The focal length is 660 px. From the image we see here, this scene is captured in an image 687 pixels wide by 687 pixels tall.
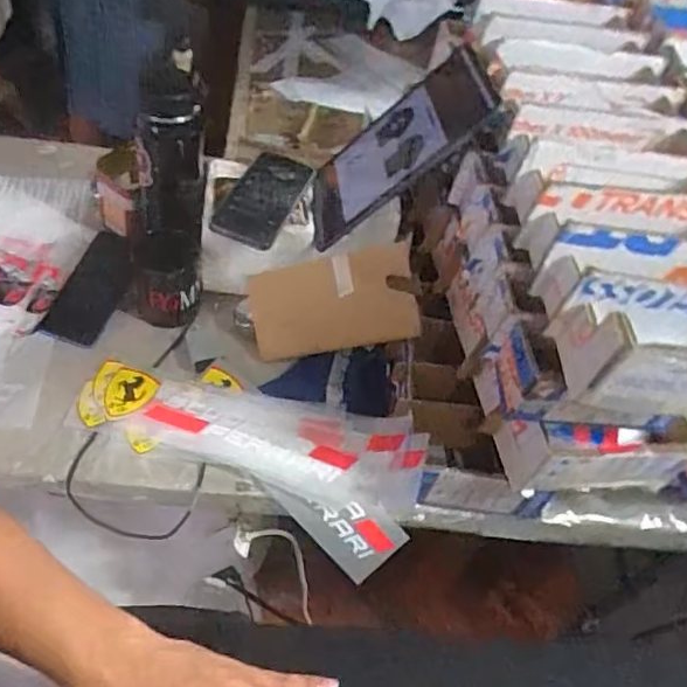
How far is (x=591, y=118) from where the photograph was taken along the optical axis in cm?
72.8

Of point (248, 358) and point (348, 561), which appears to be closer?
point (348, 561)

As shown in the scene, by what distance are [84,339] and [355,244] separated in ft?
1.21

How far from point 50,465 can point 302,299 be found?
0.38 metres

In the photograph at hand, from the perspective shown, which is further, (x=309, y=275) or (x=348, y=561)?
(x=309, y=275)

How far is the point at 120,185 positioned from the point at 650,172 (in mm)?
653

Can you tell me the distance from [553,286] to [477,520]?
0.30 meters

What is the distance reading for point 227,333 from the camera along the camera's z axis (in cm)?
85.8

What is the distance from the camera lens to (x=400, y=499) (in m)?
0.72

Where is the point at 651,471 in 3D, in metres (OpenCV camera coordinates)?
(0.293, 0.126, 0.678)

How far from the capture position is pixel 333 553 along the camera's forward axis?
74.1 cm

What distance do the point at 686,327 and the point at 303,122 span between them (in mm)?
670

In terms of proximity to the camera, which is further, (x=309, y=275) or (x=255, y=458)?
(x=309, y=275)

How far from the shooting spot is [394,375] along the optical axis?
0.81 metres

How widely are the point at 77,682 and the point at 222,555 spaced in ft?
1.43

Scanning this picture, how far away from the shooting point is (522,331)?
0.62 m

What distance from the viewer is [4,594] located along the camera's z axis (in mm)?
377

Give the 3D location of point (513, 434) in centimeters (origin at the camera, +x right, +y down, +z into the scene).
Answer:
(16.7, 9.3, 69.2)

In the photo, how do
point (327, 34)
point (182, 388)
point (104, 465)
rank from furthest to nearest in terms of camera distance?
point (327, 34), point (182, 388), point (104, 465)

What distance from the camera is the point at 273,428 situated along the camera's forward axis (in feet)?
2.50

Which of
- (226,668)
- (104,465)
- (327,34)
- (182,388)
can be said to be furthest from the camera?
(327,34)

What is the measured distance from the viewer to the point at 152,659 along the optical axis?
400 mm

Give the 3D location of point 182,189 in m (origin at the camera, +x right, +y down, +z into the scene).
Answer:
(-0.225, -0.210, 0.911)
